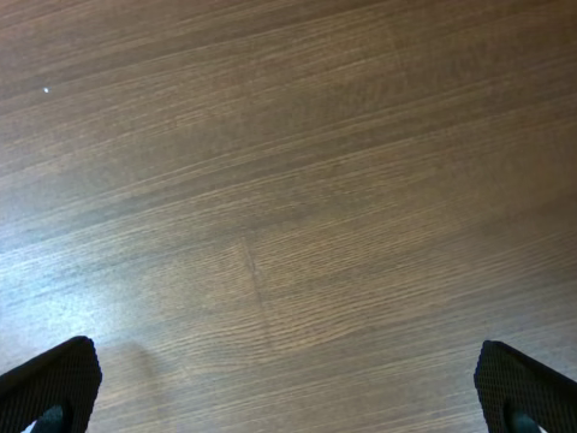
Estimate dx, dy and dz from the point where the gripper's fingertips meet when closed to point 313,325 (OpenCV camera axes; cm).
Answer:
(2.0, 5.4, 22.3)

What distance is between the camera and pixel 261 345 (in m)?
0.32

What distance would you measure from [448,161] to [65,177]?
1.073ft

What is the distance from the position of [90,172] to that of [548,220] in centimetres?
38.4

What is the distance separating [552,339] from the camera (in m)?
0.31

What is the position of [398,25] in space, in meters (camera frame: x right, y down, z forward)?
(0.093, -0.161, 0.328)

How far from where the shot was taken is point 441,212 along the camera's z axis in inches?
12.46

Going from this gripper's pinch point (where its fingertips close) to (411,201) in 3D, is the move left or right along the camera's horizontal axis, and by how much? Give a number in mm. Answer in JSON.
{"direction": "right", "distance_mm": 101}

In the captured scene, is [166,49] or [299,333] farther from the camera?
[166,49]

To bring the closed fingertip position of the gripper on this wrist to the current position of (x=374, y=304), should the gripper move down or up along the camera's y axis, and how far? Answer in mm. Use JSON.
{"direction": "down", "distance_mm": 37}

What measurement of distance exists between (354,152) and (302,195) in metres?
0.06

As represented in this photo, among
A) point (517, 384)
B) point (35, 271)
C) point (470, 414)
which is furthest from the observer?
point (35, 271)

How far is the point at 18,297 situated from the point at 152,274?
0.396 ft

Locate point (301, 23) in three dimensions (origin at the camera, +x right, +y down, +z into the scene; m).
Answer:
(0.011, -0.166, 0.333)

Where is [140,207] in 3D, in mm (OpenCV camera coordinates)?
(-127, -8, 333)

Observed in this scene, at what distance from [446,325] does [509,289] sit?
2.27 inches

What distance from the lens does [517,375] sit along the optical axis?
7.9 centimetres

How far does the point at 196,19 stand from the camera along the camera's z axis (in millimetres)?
339

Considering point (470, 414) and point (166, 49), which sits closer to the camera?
point (470, 414)

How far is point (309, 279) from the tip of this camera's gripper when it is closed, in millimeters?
227

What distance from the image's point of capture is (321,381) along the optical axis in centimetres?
31.5

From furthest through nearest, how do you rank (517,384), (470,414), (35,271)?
(35,271) → (470,414) → (517,384)

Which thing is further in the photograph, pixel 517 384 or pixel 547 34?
pixel 547 34

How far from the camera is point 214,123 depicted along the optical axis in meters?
0.33

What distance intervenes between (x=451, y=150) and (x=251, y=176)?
0.545 ft

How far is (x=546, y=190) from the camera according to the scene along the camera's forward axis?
31.2cm

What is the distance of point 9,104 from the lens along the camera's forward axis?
1.134 feet
